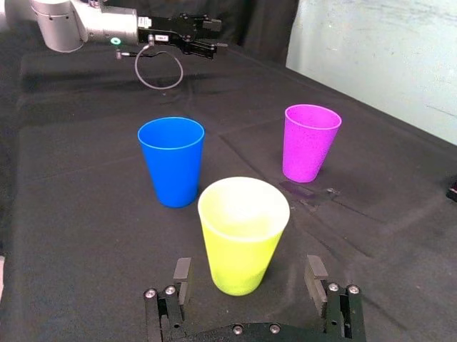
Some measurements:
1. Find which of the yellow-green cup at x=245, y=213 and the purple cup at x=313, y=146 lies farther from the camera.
the purple cup
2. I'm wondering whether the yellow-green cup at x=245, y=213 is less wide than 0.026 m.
no
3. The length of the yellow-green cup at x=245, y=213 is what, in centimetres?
about 9.0 cm
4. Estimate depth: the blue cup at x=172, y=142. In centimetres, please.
about 31.0 cm
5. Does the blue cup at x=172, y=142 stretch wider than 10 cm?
no
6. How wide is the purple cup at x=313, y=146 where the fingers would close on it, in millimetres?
about 53 mm
